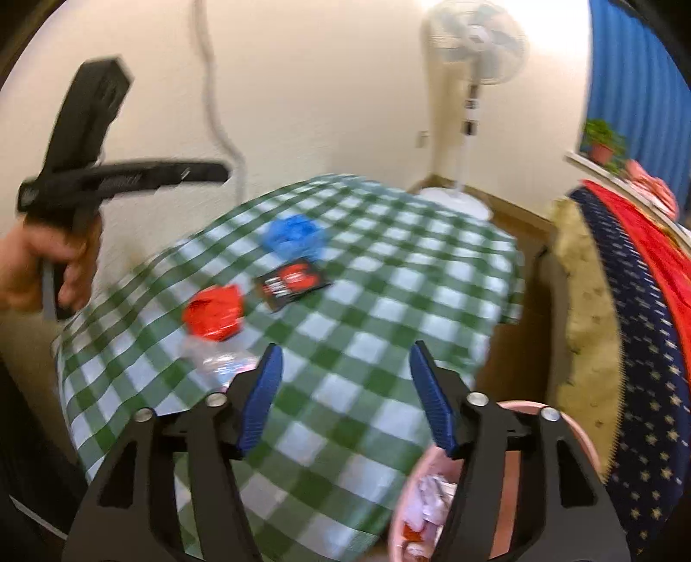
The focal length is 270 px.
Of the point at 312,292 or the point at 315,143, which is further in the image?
the point at 315,143

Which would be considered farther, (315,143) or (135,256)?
(315,143)

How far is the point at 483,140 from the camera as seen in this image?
1.119m

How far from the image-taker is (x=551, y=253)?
2.484 feet

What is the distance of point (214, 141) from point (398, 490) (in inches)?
20.68

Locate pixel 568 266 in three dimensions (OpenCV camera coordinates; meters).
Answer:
(0.604, -0.047, 0.526)

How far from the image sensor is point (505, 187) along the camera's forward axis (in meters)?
1.196

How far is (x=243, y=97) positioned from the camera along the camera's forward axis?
36.2cm

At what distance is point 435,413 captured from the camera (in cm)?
8.1

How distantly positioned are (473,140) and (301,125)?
1095 millimetres

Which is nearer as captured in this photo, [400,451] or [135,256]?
[400,451]

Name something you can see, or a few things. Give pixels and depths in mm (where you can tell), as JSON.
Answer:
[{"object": "green checked table", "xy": [388, 268], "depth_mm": 344}, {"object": "crumpled blue bag", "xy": [296, 235], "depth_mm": 387}, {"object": "pink bin", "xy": [511, 497]}, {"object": "crumpled red bag", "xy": [214, 315], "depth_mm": 254}, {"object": "clear wrapper", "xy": [215, 359]}]

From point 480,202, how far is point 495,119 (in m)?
0.474

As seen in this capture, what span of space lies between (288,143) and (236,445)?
0.573 meters

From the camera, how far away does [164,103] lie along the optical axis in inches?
9.98

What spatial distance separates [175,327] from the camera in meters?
0.263

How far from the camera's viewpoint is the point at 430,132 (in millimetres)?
1152

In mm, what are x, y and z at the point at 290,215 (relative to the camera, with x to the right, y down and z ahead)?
(-97, -122, 451)
